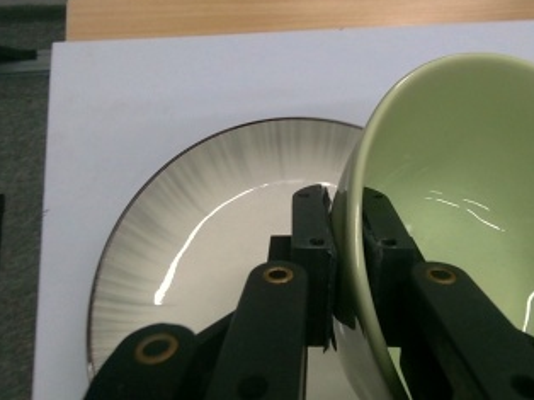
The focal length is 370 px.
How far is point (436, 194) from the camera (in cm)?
14.3
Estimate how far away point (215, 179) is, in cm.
18.7
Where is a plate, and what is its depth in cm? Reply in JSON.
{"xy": [187, 244], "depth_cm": 17.7}
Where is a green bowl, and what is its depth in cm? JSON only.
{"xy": [512, 169], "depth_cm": 12.5}
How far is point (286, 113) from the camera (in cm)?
23.8
